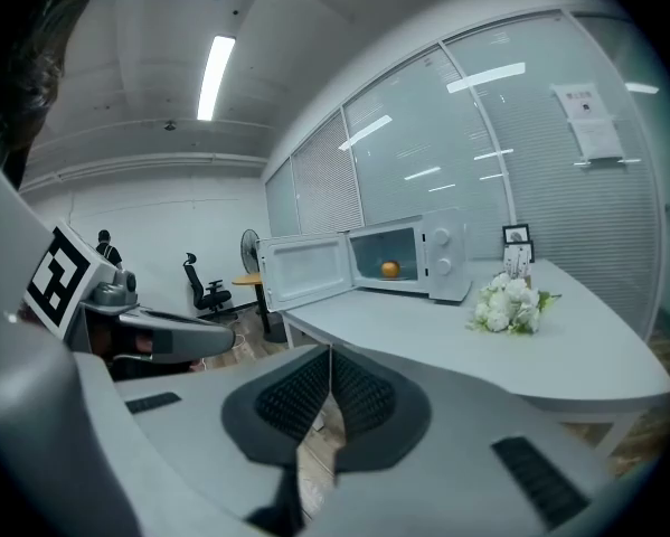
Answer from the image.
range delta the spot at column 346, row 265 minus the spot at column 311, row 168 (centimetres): -114
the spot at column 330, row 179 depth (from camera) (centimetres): 164
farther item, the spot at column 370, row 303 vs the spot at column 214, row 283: spot at column 214, row 283
